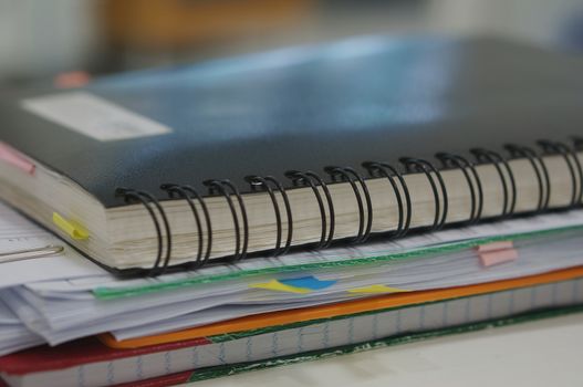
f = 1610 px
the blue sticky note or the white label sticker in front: The blue sticky note.
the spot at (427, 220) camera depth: 20.1 inches.
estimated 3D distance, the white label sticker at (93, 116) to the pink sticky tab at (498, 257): 5.9 inches.
